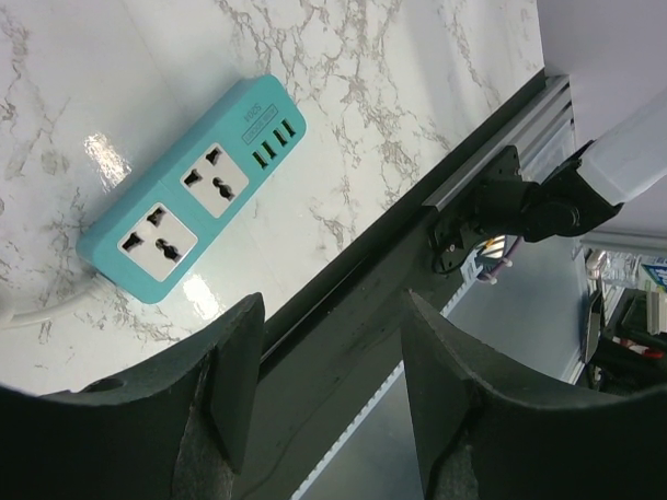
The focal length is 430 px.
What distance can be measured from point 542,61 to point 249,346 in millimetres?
634

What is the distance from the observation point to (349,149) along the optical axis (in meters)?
0.37

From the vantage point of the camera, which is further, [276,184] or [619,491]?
[276,184]

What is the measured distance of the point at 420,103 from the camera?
16.70 inches

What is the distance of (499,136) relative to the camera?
0.55 m

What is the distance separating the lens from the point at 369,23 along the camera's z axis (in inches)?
14.33

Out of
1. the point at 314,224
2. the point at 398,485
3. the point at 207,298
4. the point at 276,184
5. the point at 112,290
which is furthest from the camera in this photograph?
the point at 398,485

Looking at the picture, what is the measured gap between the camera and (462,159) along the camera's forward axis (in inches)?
19.78

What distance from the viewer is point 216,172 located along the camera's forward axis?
0.26 metres

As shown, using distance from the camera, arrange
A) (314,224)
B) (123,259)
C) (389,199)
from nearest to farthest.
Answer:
1. (123,259)
2. (314,224)
3. (389,199)

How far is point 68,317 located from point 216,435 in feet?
0.65

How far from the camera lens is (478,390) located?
2.70 inches

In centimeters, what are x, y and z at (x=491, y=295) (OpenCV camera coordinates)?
(21.1, 6.2, 57.4)

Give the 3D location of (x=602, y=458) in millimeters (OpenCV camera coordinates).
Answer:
(26, 20, 42)

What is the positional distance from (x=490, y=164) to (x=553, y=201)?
122 mm

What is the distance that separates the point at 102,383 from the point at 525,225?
0.45m

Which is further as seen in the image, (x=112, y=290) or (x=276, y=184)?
(x=276, y=184)

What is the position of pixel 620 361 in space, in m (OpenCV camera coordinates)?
(2.198, 0.856, 3.252)

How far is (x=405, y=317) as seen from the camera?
13.5 cm

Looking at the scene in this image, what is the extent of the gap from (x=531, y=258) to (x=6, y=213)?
63.3 cm

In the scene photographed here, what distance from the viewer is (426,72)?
0.42 m

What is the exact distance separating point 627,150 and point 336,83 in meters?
0.25

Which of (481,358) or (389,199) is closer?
(481,358)
